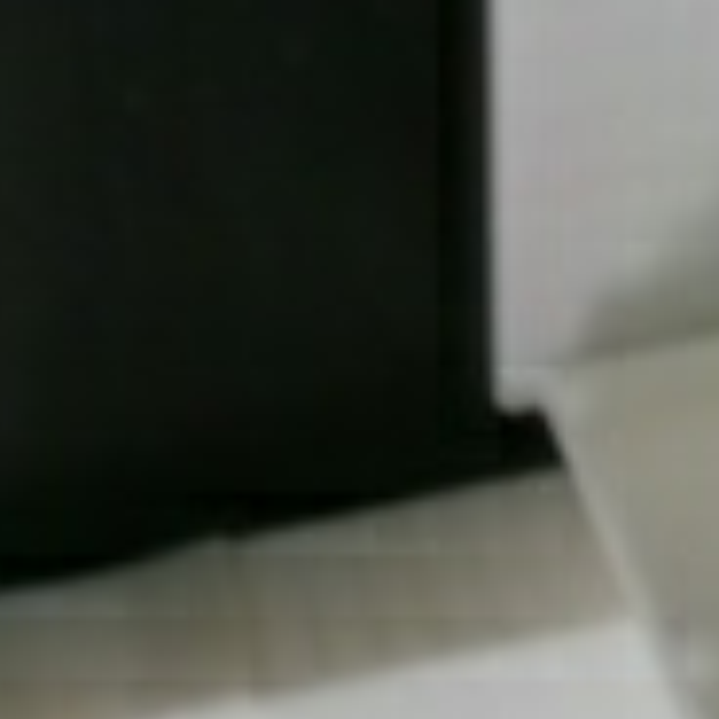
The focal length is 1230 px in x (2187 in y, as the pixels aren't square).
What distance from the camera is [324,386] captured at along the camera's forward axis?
0.227 m

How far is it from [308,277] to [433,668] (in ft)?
0.146

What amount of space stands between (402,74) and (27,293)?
0.069m

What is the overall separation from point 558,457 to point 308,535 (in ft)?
0.158

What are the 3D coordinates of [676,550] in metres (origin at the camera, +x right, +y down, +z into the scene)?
(0.051, 0.017, 0.210)

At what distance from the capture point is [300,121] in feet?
0.702

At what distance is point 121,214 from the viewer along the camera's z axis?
0.211 meters

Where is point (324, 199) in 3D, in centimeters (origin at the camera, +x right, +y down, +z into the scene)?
(-0.6, -1.6, 21.8)

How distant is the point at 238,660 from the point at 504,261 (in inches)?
2.50

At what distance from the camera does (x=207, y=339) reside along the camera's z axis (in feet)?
0.721

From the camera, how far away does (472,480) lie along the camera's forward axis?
237 mm

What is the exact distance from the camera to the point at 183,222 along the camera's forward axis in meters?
0.214

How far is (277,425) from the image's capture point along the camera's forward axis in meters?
0.227

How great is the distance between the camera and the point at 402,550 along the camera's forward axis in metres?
0.226

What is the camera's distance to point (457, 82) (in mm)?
218

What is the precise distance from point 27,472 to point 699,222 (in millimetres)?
124

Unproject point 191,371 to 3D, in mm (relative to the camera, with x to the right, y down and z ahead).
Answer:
(-30, 1, 221)

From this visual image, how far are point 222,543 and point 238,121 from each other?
46mm
